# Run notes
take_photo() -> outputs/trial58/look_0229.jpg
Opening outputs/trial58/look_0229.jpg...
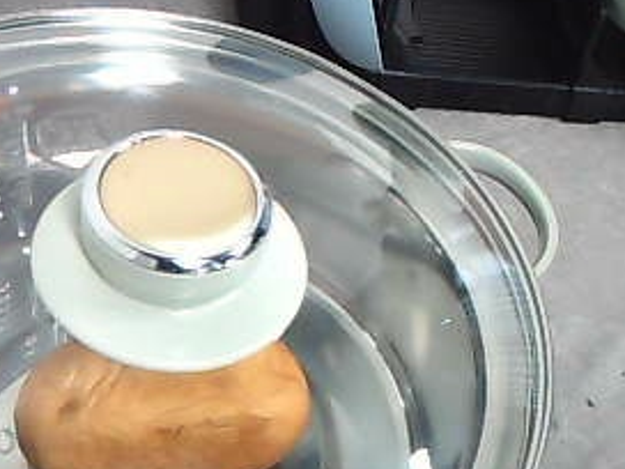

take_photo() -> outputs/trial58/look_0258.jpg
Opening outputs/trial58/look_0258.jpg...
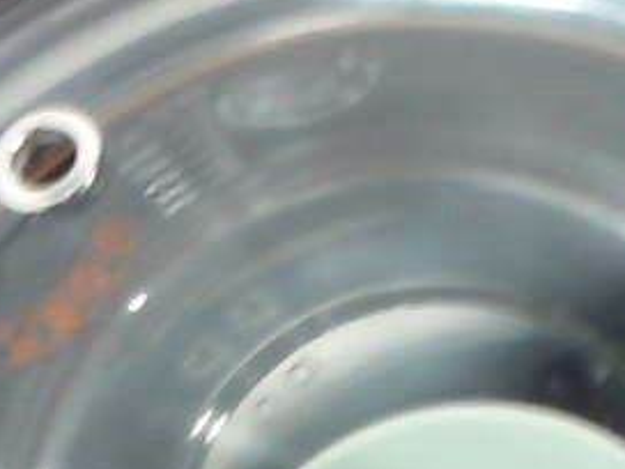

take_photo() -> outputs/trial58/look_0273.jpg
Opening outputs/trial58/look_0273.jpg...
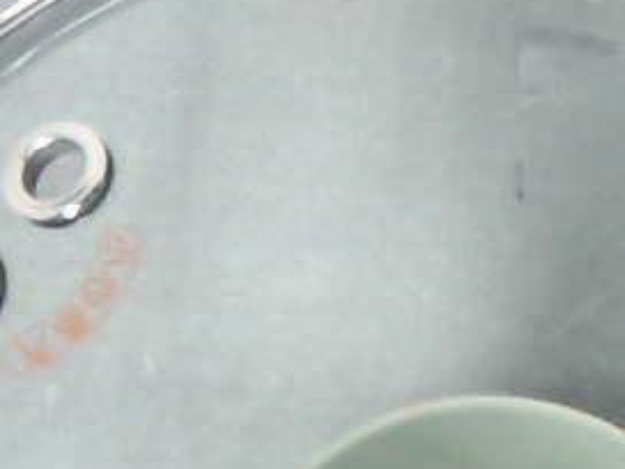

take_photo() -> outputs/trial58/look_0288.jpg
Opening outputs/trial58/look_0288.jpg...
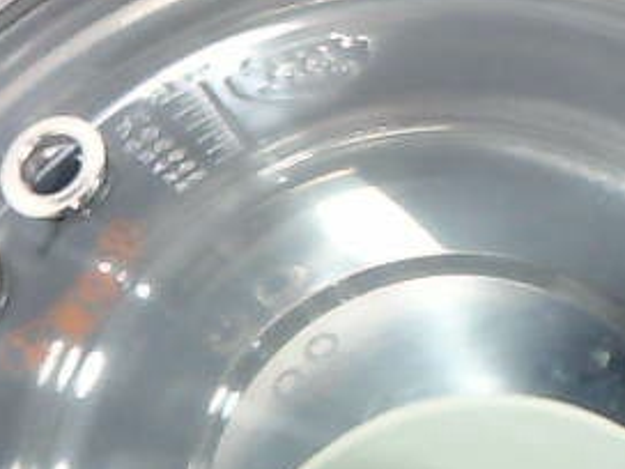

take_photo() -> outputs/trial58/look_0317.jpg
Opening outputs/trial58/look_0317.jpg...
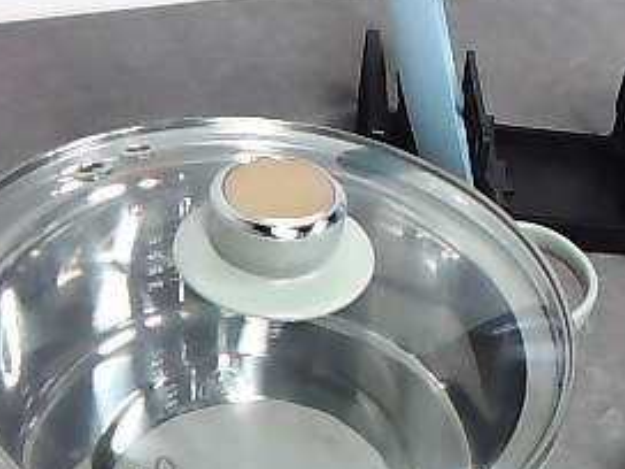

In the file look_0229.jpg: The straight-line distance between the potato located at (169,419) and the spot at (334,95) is 13.2 cm.
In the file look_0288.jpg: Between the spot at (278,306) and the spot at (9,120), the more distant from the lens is the spot at (278,306).
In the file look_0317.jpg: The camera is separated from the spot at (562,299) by 42.8 cm.
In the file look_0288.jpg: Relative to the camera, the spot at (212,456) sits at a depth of 27.1 cm.
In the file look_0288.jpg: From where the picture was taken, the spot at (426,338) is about 25.9 cm away.
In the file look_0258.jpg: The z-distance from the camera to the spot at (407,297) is 23.6 cm.
